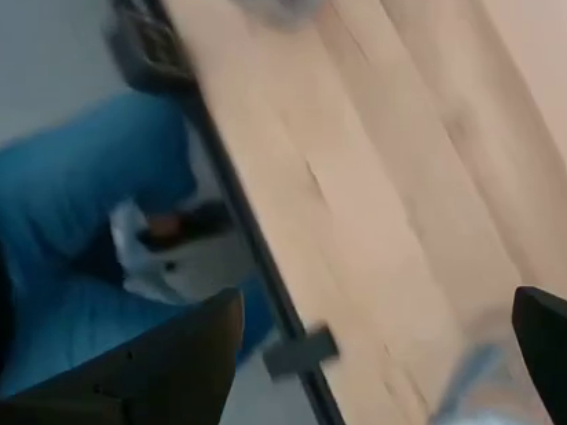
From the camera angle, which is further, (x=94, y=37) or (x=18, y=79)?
(x=18, y=79)

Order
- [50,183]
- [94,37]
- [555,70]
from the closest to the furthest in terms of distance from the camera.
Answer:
[555,70], [50,183], [94,37]

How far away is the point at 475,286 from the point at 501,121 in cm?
9.8

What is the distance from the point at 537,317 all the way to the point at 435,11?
0.759 ft

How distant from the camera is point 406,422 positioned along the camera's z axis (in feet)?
0.892

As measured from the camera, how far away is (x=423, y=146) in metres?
0.268

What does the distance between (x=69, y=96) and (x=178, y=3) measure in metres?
1.528

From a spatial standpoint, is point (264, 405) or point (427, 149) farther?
point (264, 405)

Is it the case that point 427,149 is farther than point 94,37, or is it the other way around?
point 94,37

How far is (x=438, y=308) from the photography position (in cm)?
26.3

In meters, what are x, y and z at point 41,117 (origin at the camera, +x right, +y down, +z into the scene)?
(-0.891, -0.353, 1.799)

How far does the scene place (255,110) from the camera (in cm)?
33.2

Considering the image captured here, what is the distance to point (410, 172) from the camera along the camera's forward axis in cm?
27.2

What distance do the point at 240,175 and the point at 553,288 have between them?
223 millimetres

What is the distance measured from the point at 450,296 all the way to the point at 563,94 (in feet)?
0.431

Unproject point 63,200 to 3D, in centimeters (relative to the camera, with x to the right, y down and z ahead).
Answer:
(-36.9, -2.0, 81.2)

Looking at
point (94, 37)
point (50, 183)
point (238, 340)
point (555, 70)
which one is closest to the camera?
point (238, 340)

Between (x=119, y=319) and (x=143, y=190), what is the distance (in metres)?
0.247

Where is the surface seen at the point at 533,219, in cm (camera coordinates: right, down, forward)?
(14.1, 0.4, 23.5)

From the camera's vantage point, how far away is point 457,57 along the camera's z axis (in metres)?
0.257

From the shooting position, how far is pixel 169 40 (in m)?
0.345

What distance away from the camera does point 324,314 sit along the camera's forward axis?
30.3cm

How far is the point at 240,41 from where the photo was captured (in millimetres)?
340
